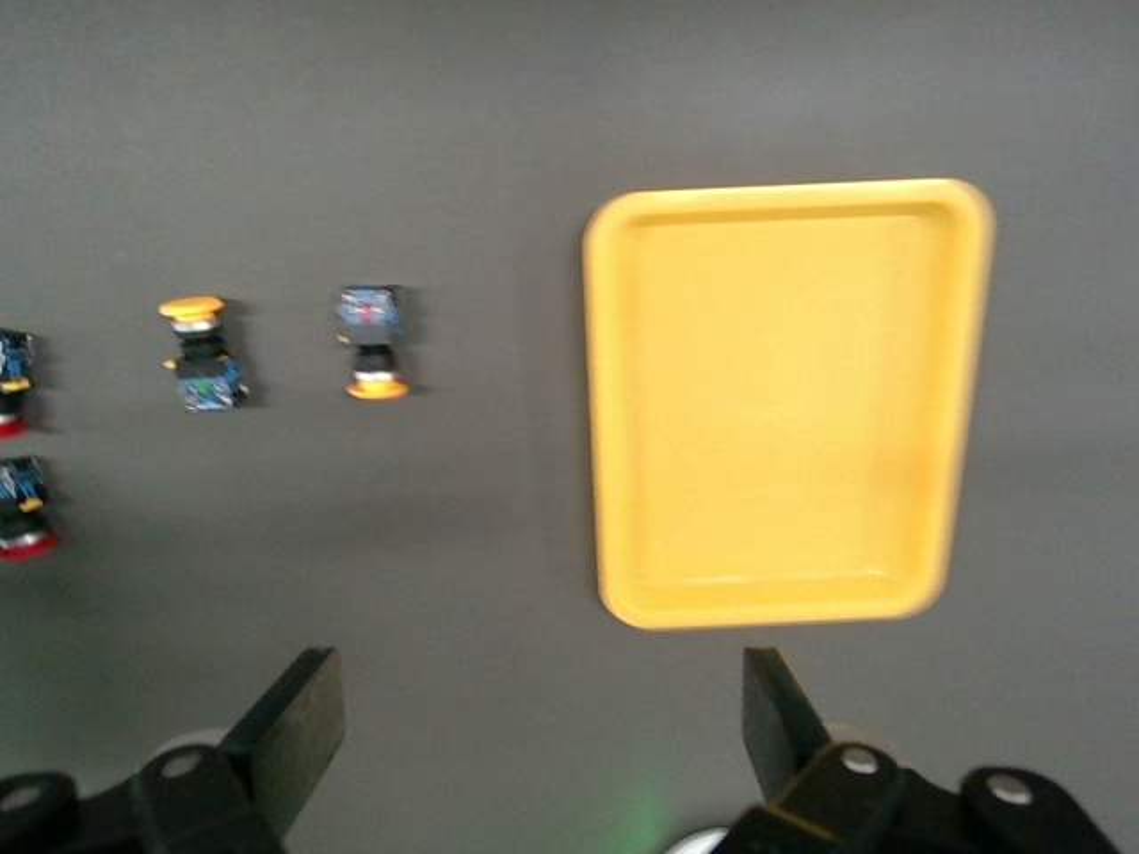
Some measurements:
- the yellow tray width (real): 270 mm
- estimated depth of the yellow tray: 501 mm
